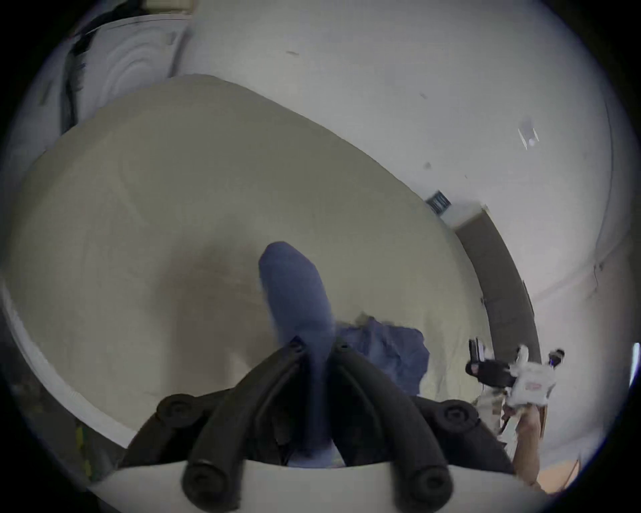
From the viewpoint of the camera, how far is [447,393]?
0.384 m

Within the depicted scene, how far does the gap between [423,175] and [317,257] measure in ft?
3.436

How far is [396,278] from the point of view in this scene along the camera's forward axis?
48.0cm

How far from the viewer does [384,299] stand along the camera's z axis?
0.414 m

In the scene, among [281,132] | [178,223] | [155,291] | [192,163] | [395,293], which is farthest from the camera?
[281,132]

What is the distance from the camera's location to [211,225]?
274 mm

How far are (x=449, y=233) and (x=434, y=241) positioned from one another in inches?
16.62

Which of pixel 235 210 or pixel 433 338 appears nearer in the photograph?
pixel 235 210

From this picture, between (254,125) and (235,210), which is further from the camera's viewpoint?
(254,125)

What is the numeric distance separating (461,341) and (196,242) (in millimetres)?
853

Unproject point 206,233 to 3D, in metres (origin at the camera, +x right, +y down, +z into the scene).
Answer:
(-0.180, -0.037, 0.263)

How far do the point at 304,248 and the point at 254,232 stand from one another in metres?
0.098

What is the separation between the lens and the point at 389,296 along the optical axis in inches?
16.85

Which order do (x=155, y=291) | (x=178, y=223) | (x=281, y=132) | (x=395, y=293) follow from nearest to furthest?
(x=155, y=291) < (x=178, y=223) < (x=395, y=293) < (x=281, y=132)

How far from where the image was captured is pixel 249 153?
0.411 metres

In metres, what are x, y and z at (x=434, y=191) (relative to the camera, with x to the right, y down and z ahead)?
(0.768, -0.448, 1.086)

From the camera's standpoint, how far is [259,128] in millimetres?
502

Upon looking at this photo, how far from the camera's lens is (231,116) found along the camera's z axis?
46.4 cm

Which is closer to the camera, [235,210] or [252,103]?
[235,210]

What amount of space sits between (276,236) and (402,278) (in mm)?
359

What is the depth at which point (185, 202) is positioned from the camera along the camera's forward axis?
26.3cm

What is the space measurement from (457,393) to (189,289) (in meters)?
0.769

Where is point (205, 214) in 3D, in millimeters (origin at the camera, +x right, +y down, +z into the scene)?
(-193, -71, 275)
